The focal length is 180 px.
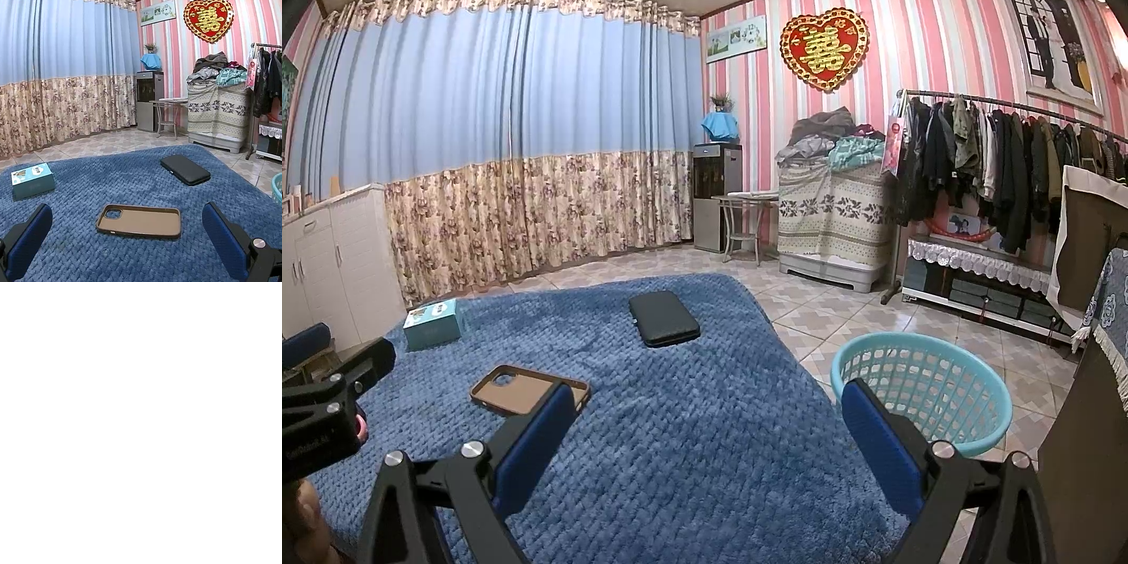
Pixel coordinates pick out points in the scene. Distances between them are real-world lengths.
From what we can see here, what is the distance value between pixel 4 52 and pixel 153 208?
8.157 feet

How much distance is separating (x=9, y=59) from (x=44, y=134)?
1.181 meters

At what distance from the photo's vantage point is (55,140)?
2.454 metres

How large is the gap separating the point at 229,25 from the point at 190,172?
2.635 meters

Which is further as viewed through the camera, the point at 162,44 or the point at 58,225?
the point at 162,44

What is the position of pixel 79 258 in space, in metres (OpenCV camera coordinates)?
(-0.092, 0.181, 0.229)

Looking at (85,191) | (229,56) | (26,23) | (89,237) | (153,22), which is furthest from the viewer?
(153,22)

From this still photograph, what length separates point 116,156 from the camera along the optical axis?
23.14 inches

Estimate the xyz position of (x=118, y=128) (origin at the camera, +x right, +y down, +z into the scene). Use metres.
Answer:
(-0.397, -0.223, 3.230)

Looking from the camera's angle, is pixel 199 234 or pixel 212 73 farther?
pixel 212 73

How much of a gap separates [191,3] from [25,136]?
10.587 feet

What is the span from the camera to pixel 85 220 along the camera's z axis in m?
0.318

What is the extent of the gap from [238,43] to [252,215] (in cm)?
258.6

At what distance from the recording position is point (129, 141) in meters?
2.563

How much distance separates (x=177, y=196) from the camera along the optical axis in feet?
1.289

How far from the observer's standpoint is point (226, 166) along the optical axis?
1.747ft

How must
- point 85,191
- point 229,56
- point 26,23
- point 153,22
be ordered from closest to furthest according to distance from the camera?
point 85,191 → point 26,23 → point 229,56 → point 153,22

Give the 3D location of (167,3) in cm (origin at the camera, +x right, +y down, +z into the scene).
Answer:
(52.2, -243.9, 252.6)

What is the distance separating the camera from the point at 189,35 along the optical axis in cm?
250.5

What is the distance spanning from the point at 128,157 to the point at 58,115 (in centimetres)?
218.3

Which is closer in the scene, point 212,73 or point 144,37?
point 212,73

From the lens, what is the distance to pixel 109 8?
8.344 ft

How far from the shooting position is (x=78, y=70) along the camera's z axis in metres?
2.467
